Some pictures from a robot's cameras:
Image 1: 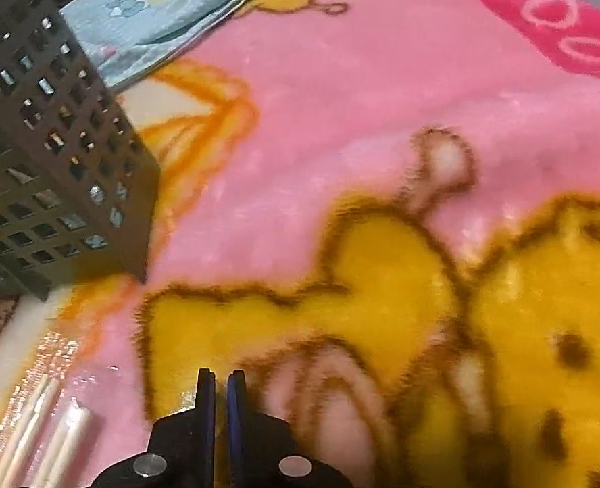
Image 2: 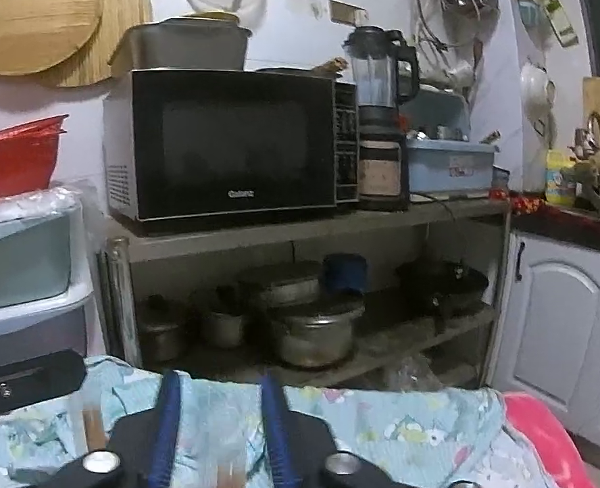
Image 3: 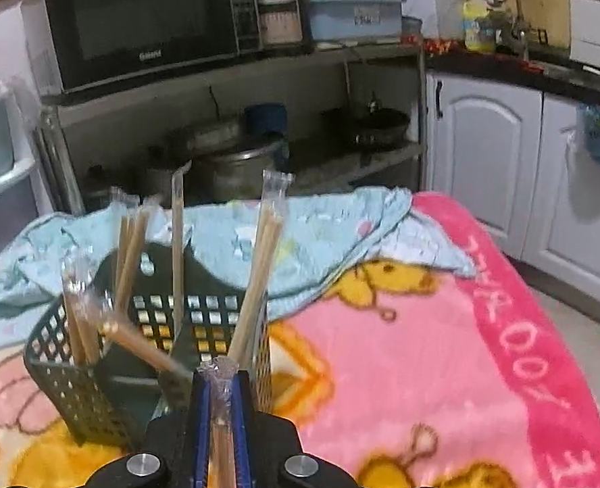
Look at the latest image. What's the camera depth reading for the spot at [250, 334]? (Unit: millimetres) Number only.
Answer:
284
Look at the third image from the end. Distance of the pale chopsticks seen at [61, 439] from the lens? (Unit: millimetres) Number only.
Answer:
121
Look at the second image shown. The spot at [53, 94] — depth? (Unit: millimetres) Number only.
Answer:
813
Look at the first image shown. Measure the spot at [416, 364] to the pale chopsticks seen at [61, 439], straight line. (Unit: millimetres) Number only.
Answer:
127
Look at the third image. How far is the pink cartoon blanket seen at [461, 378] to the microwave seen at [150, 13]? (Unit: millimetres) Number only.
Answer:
801
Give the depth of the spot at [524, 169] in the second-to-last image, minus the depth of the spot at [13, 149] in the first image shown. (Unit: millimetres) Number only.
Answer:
1366
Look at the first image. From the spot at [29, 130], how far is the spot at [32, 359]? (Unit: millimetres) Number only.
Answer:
107
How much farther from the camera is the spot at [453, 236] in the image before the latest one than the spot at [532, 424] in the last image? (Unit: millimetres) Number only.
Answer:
1173
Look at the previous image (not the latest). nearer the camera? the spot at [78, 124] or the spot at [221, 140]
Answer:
spot at [221, 140]
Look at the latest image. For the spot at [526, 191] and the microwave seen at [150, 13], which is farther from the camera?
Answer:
spot at [526, 191]
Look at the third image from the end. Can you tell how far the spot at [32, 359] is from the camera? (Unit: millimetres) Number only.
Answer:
152
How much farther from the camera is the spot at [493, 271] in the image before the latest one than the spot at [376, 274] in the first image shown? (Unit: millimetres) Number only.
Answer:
1183
